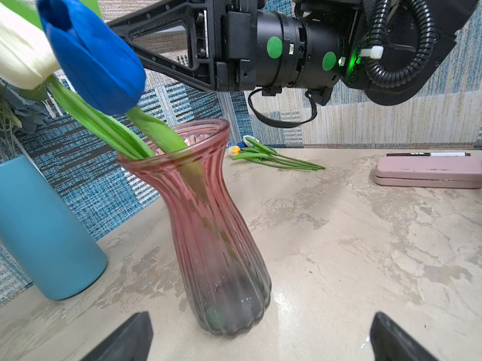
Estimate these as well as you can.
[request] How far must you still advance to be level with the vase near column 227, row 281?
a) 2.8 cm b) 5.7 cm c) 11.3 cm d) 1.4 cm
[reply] c
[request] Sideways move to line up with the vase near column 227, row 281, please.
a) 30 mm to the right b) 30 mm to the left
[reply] b
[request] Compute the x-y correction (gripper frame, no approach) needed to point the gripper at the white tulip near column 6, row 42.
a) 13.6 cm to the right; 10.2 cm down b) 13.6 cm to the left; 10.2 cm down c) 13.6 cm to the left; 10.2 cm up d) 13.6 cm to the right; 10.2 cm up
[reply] c
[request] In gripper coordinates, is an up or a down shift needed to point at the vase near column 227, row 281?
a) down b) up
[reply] a
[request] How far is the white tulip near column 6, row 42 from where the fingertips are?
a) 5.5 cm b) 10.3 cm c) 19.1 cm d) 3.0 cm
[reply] c
